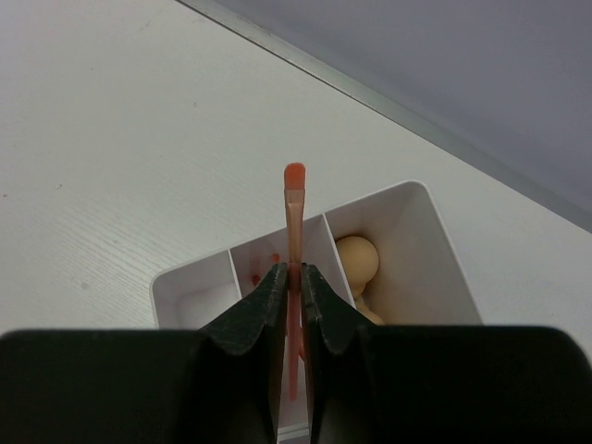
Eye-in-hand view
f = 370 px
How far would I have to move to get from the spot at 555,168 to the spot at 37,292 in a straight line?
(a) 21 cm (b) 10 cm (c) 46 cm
c
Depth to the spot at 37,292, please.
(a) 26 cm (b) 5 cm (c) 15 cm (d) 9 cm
a
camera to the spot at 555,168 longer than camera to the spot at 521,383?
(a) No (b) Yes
b
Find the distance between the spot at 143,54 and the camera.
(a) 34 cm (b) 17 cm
a
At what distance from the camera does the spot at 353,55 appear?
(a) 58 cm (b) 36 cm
b
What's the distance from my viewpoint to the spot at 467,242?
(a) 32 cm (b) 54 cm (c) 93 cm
a
